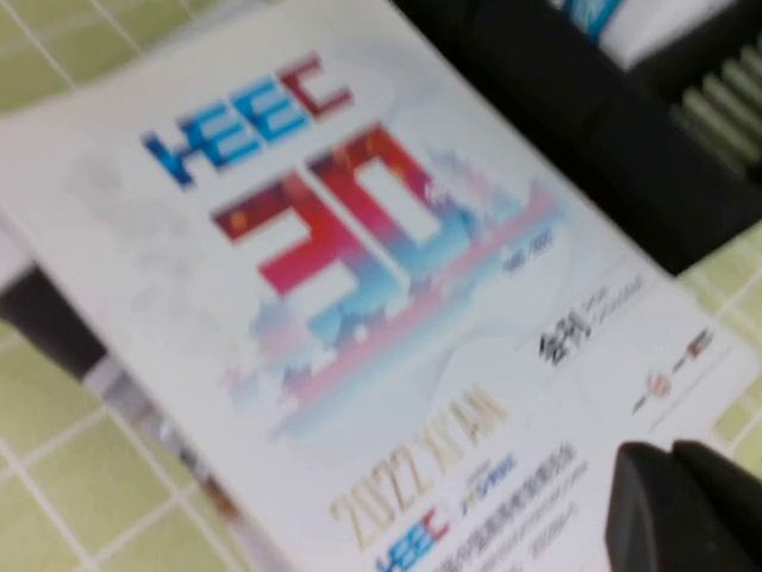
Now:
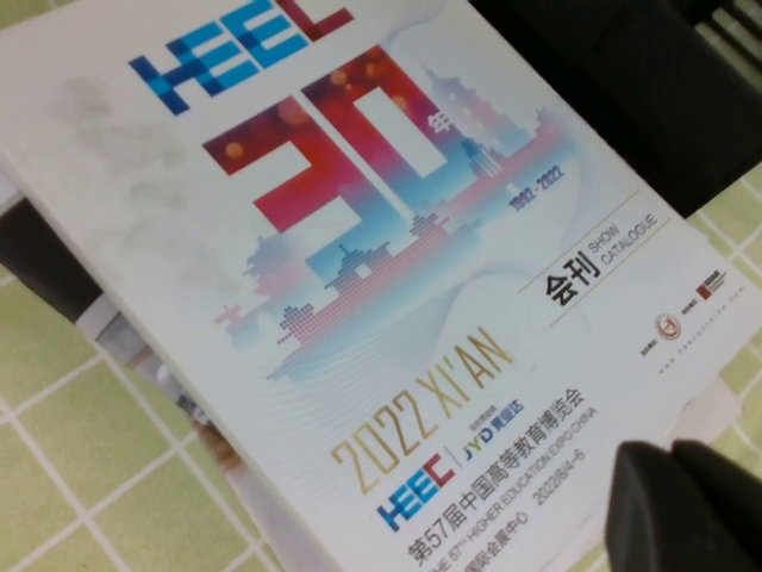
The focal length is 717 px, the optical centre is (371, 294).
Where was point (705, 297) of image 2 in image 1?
[694, 355]
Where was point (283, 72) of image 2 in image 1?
[287, 146]
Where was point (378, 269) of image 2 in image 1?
[374, 331]
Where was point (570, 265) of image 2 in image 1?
[563, 324]
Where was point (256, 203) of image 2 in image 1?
[258, 269]
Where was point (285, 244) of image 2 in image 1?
[285, 308]
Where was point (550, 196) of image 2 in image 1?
[542, 260]
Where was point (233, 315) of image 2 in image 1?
[235, 376]
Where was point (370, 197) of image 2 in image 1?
[368, 261]
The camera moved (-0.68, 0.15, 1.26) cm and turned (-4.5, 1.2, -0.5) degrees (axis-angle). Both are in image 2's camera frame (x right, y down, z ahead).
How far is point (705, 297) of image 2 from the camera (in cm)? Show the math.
Same point in image 1: (694, 355)
Lens distortion: small
With the camera's turn undone = (694, 355) rotated by (4.5, -1.2, 0.5) degrees = (675, 301)
Shift in x = 675 - 705 = -30 px
Pixels from centre = 675 - 371 = 304 px
Depth = (focal length * move right - pixels from centre * move ahead) / shift = (717 * (-0.68) - 304 * 1.26) / (-30) = (-487.56 - 383.04) / (-30) = -870.6 / (-30) = 29.0 cm
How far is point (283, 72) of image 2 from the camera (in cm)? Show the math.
Same point in image 1: (287, 146)
Lens distortion: small
With the camera's turn undone = (287, 146) rotated by (4.5, -1.2, 0.5) degrees = (271, 85)
Shift in y = 85 - 72 = 13 px
Pixels from centre = 85 - 294 = -209 px
Depth = (focal length * move down - pixels from centre * move ahead) / shift = (717 * 0.15 - (-209) * 1.26) / 13 = (107.55 - (-263.34)) / 13 = 370.89 / 13 = 28.5 cm
